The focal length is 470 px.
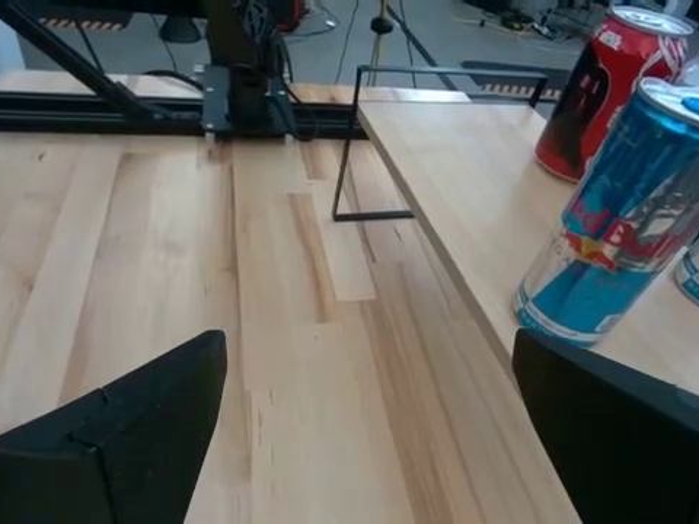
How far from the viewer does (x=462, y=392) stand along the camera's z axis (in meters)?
0.411

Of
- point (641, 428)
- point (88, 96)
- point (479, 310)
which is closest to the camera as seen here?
point (641, 428)

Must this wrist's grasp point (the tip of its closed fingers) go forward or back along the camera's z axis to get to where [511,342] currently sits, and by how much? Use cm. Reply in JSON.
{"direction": "forward", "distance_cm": 15.7}

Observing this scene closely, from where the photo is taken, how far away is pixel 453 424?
0.387 m

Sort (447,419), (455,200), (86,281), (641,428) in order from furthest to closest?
(86,281) → (447,419) → (455,200) → (641,428)

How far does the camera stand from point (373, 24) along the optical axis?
4.288 ft

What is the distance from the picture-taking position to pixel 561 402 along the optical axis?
0.090 m

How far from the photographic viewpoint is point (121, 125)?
0.609 metres

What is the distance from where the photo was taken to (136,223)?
0.496 m

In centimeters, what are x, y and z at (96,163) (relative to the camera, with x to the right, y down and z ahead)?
(-30.7, -12.0, 56.1)

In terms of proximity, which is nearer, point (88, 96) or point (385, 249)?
point (385, 249)

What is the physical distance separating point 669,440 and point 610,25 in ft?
1.188

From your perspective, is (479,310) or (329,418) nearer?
(479,310)

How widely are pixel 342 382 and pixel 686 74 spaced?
1.055ft

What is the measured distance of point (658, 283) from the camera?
0.326m

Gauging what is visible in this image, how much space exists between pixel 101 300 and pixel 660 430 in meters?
0.440

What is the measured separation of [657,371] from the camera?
267mm

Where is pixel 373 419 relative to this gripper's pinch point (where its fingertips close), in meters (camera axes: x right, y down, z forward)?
(0.013, 0.107, 0.269)

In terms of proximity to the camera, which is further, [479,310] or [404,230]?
[404,230]

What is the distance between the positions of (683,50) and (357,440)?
1.186 ft

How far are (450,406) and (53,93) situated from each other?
644 millimetres

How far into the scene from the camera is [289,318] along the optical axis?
43.9 centimetres

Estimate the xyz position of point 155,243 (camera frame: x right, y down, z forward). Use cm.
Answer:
(-20.1, -1.9, 47.9)

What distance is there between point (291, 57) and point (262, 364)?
290.2cm

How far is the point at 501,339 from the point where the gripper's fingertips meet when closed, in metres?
0.178

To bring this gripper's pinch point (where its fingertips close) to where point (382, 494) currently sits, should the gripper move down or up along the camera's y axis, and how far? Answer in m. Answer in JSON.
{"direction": "down", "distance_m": 0.147}

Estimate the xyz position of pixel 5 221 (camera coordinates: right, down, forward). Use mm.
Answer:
(-352, -41, 467)
